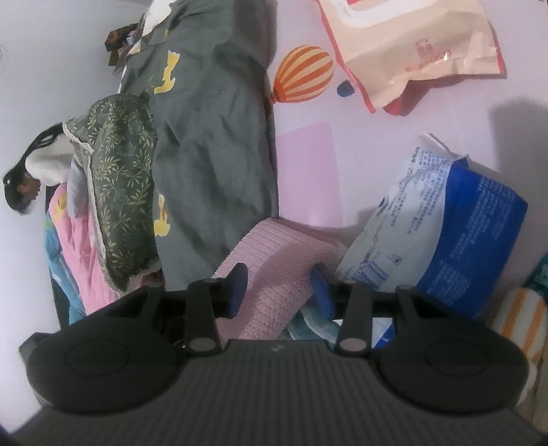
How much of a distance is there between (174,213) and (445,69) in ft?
0.787

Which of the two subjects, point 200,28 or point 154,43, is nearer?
point 200,28

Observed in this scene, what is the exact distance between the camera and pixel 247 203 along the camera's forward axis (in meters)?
0.215

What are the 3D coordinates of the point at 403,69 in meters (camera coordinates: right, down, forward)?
(0.068, -0.078, 0.112)

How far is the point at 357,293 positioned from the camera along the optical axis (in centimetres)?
8.4

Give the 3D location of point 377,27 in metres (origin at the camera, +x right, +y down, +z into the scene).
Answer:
(0.057, -0.106, 0.111)

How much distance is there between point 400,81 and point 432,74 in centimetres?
2.0

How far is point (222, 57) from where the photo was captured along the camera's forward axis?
199 millimetres

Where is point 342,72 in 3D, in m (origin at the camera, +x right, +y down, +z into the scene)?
(0.051, -0.112, 0.178)

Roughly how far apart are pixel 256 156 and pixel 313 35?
0.125 metres

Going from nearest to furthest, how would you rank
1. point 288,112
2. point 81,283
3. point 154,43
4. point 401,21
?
point 401,21 < point 288,112 < point 154,43 < point 81,283

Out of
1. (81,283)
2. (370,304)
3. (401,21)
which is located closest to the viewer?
(370,304)

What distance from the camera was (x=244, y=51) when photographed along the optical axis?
20.1 cm

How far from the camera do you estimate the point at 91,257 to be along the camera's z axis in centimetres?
47.9

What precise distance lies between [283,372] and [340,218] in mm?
152

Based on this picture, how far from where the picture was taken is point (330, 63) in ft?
0.602

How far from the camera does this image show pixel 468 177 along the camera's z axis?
0.101 meters

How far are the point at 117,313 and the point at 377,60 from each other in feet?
0.540

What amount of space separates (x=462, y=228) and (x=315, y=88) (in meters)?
0.156

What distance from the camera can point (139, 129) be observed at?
0.415 meters

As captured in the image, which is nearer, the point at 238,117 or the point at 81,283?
the point at 238,117

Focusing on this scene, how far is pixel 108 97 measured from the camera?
454 millimetres

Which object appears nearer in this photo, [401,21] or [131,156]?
[401,21]
